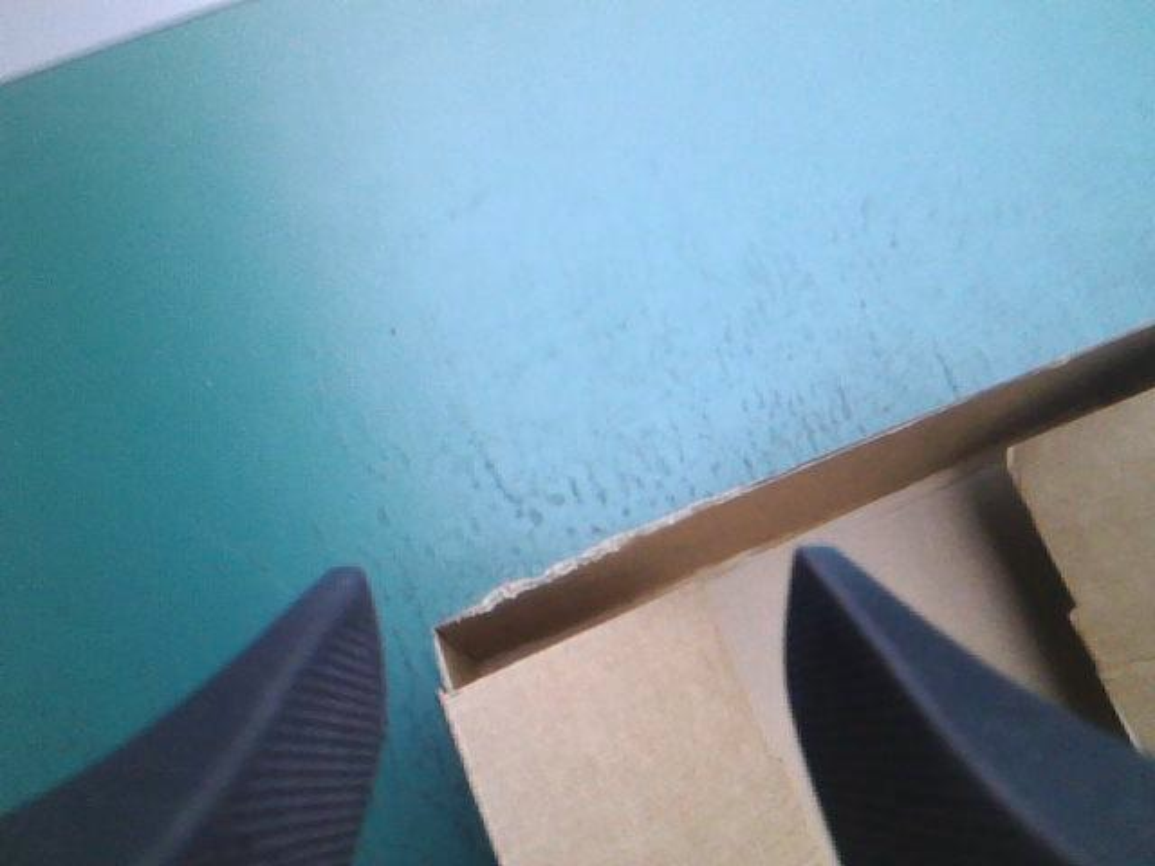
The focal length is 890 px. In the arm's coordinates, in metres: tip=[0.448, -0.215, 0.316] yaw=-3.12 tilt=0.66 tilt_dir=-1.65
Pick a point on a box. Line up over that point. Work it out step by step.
Box: at (547, 681)
Where the gripper would land: (535, 650)
Offset right in the picture ≈ 0.001 m
Offset up in the picture ≈ -0.010 m
Picture right, in the arm's axes = (cos(yaw), sin(yaw)) = (cos(-3.12), sin(-3.12)) = (-1.000, -0.022)
Picture up, in the arm's axes = (-sin(yaw), cos(yaw)) = (0.022, -1.000)
Move = offset right · picture right + offset up · picture up = 0.001 · (-1.000, -0.022) + (-0.010) · (0.022, -1.000) = (-0.001, 0.010) m
Target = tip + move = (0.448, -0.215) + (-0.001, 0.010) = (0.447, -0.205) m
Distance to move = √((-0.001)² + 0.010²) = 0.010 m
Lined up before the move (within 0.02 m)? 0.010 < 0.02, so yes
